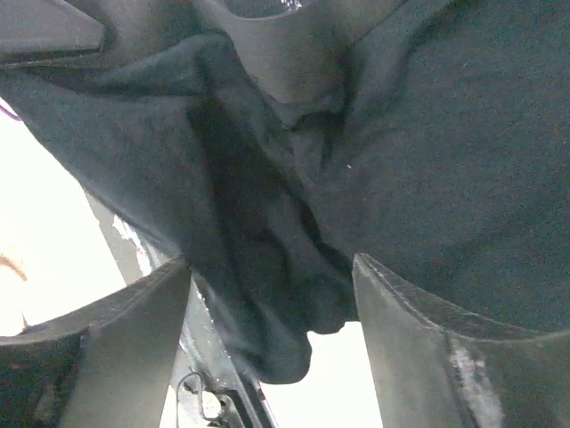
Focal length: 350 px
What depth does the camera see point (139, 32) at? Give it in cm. Point (139, 32) sits about 14.4 cm away.
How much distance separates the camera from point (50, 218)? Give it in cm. 48.0 cm from the camera.
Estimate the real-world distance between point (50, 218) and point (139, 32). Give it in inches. I get 17.2 in.
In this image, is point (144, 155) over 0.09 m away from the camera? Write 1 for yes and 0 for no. 1
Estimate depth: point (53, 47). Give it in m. Around 0.120 m.
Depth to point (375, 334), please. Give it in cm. It's roughly 11.2 cm from the lens.
